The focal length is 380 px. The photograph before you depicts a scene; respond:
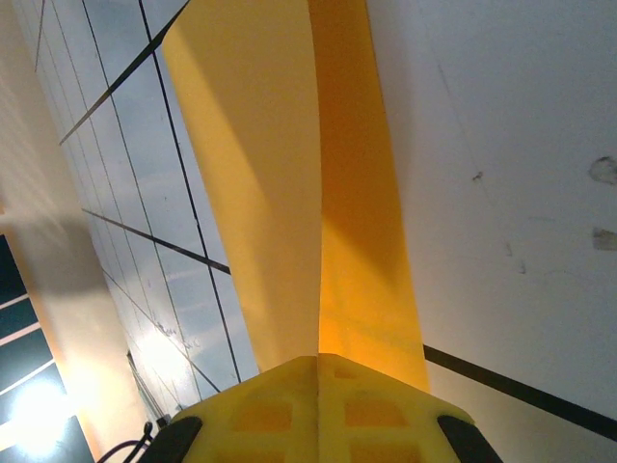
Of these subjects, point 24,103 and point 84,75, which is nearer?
point 84,75

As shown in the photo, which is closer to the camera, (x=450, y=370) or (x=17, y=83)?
(x=450, y=370)

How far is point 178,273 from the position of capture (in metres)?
0.24

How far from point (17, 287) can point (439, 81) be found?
756 mm

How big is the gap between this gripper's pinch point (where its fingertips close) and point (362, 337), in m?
0.02

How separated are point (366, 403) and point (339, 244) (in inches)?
1.64

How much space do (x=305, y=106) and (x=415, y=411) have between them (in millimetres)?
71

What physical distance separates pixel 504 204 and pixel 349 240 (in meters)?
0.04

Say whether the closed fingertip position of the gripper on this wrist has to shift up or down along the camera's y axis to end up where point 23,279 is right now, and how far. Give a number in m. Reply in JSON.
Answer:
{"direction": "down", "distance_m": 0.038}

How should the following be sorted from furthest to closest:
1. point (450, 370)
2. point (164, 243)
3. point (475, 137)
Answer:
1. point (164, 243)
2. point (450, 370)
3. point (475, 137)

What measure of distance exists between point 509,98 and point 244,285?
0.408 ft

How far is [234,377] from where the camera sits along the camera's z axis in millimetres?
215

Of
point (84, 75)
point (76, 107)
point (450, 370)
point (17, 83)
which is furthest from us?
point (17, 83)

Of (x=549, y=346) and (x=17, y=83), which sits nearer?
(x=549, y=346)

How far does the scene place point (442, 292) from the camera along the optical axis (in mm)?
79

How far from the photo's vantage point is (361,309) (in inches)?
4.03

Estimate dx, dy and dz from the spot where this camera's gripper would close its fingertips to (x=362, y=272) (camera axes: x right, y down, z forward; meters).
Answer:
(0.012, -0.025, 0.004)

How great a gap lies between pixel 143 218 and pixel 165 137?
0.356 feet

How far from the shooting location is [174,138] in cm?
17.5

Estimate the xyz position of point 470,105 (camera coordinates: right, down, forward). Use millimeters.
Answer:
(27, -21, 62)

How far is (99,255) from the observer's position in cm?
58.3

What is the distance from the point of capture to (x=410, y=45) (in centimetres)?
6.8

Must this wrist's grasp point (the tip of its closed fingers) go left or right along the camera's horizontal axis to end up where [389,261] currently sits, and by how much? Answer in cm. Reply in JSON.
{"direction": "right", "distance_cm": 1.7}

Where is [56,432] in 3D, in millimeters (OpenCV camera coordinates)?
(-452, 354, 677)

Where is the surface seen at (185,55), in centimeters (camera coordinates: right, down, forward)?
(-4.4, -6.5, 13.6)

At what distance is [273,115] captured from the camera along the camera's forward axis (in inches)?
4.16

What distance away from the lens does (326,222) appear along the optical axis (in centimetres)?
10.2
